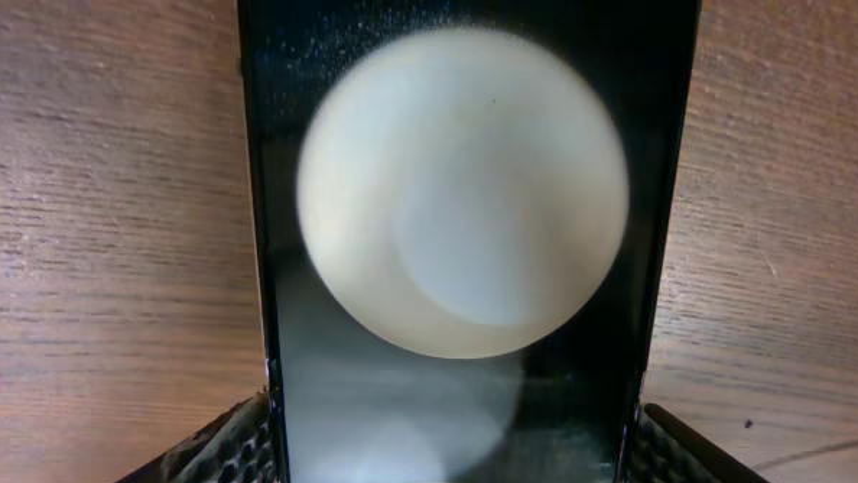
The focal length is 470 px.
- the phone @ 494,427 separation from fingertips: 1 cm
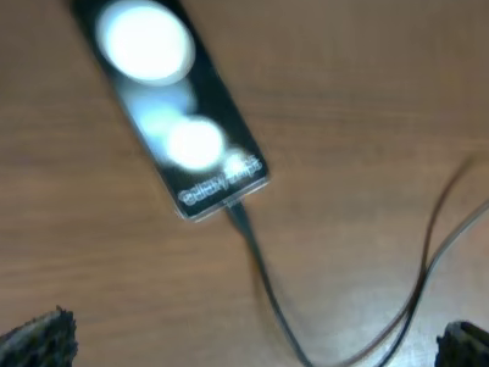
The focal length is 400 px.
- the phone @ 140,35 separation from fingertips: 23 cm
